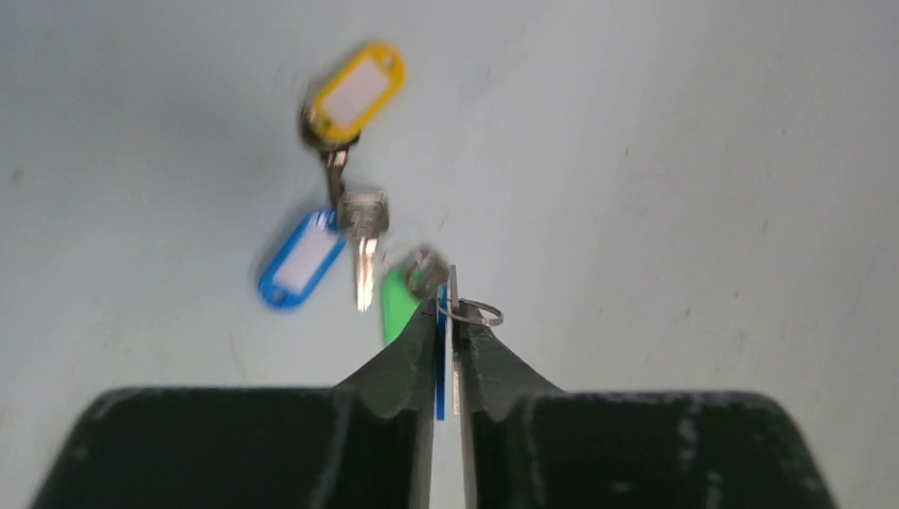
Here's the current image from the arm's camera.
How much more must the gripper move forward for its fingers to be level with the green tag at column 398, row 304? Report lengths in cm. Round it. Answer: about 4 centimetres
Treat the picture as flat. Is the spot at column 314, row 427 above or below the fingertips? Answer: below
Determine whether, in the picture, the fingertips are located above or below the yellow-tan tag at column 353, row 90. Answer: below
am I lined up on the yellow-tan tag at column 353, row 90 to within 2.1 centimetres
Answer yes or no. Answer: no
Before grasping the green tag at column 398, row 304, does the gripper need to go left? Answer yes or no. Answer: yes
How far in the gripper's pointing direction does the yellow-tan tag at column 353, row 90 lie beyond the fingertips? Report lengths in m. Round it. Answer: about 0.10 metres
